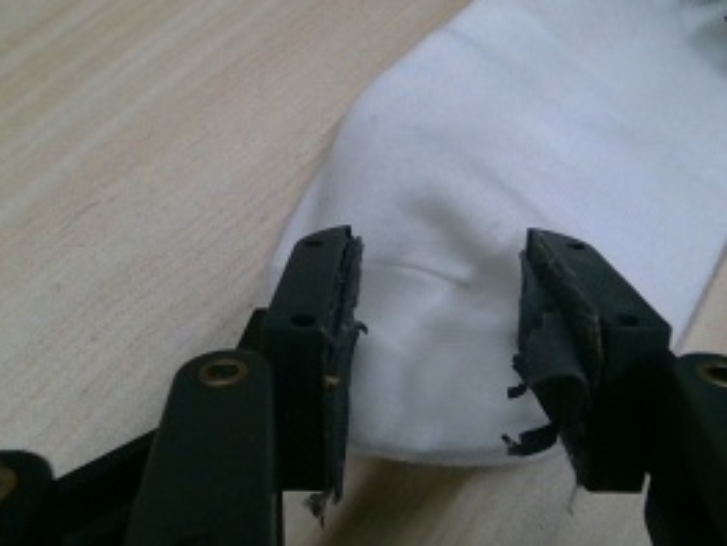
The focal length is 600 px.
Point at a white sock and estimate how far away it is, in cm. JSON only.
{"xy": [571, 119], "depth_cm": 13.9}
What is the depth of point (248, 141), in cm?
13.4
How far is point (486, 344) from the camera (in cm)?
9.9
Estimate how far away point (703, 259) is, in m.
0.134
